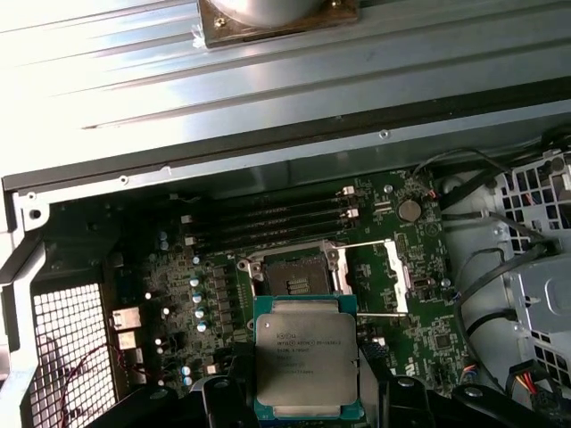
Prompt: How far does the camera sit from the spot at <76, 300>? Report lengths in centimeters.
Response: Roughly 26.1 cm

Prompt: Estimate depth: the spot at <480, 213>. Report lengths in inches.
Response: Roughly 13.4 in

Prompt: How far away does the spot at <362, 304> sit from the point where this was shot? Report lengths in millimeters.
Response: Roughly 323 mm

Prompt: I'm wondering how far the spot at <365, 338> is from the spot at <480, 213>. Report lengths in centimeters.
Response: Roughly 16.5 cm

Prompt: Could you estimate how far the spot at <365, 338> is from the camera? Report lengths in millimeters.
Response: Roughly 317 mm

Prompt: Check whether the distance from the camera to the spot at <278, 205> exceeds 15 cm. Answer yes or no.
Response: Yes

